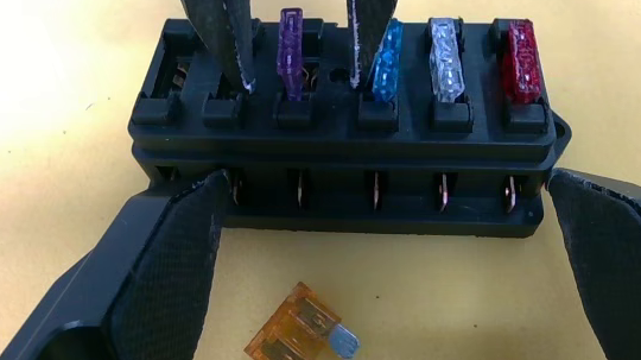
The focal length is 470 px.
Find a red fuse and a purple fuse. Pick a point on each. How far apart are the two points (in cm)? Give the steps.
Red fuse: pixel (522, 77), depth: about 9.5 cm
Purple fuse: pixel (290, 26), depth: about 10.0 cm
Offset across the image: about 4.9 cm
Depth offset = 10.0 - 9.5 = 0.5 cm
Distance = sqrt(offset across the image^2 + depth offset^2) = sqrt(4.9^2 + 0.5^2) = 4.9 cm
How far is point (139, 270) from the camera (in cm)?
6.1
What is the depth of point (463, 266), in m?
0.11
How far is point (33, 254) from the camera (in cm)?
11.4
